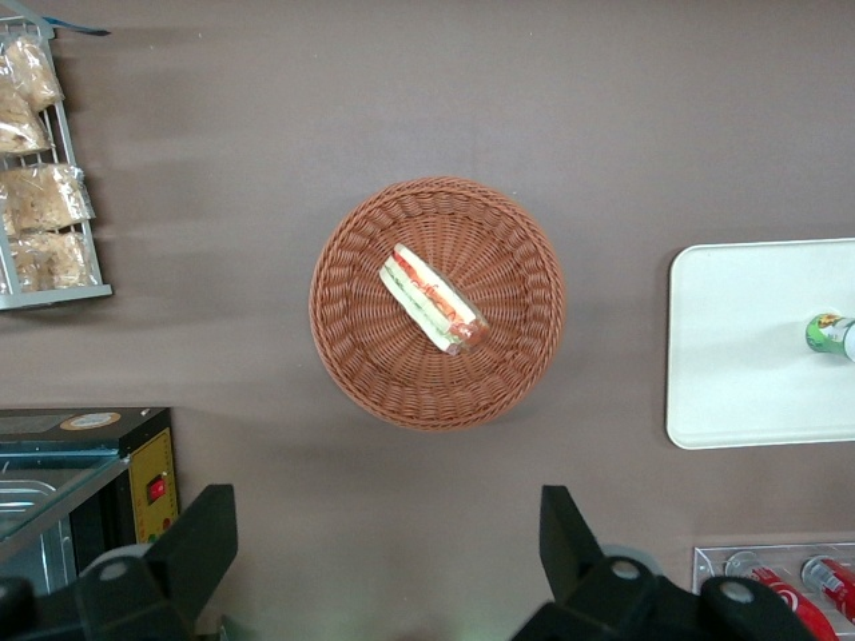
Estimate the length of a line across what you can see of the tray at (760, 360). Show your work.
Physical size ≈ 25.9 cm
Opposite edges: (760, 243), (760, 445)
Apparent size = 445 - 243 = 202 px
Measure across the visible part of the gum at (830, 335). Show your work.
Physical size ≈ 4.8 cm
Opposite edges: (830, 314), (830, 353)
Apparent size = 353 - 314 = 39 px
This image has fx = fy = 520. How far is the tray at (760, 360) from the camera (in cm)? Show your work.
Depth = focal length × physical size / apparent size = 520 × 25.9 / 202 = 66.7 cm
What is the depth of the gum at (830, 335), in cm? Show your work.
Depth = focal length × physical size / apparent size = 520 × 4.8 / 39 = 64.0 cm
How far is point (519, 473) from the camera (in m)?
0.668
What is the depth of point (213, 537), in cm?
12.8
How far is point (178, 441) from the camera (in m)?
0.652
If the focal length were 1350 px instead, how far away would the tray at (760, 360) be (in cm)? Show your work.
Depth = focal length × physical size / apparent size = 1350 × 25.9 / 202 = 173.1 cm
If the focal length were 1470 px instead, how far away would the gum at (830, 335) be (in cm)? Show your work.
Depth = focal length × physical size / apparent size = 1470 × 4.8 / 39 = 180.9 cm
